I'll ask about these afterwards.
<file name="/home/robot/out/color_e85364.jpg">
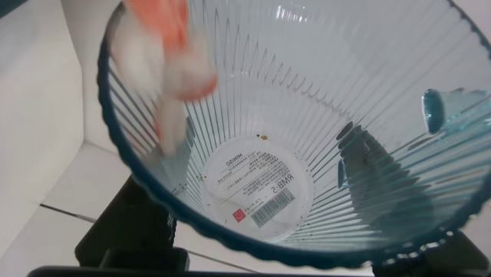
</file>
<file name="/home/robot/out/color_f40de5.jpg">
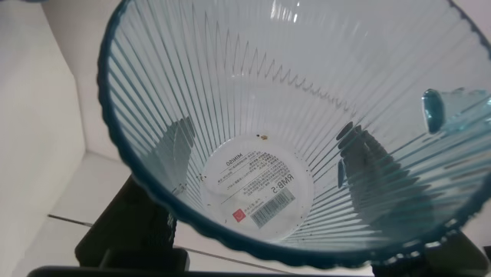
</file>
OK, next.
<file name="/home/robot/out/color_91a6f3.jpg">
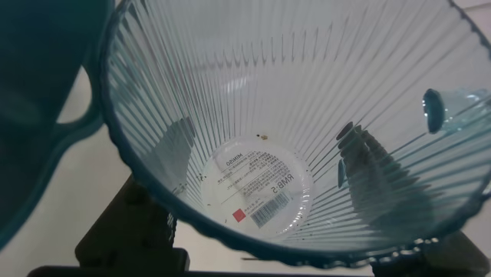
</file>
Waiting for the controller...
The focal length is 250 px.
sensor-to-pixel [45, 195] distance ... 18.1cm
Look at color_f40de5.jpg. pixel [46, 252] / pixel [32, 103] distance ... 31.2cm
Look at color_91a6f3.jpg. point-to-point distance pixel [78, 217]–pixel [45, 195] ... 3.3cm
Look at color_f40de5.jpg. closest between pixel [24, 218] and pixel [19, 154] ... pixel [19, 154]
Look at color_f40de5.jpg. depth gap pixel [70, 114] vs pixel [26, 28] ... 18.3cm
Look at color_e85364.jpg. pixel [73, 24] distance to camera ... 27.8cm
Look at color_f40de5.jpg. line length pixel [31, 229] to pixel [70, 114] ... 22.1cm
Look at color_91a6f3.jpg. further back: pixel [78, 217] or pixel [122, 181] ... pixel [122, 181]
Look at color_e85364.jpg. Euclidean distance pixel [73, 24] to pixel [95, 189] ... 35.6cm
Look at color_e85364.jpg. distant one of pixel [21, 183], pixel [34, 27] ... pixel [21, 183]
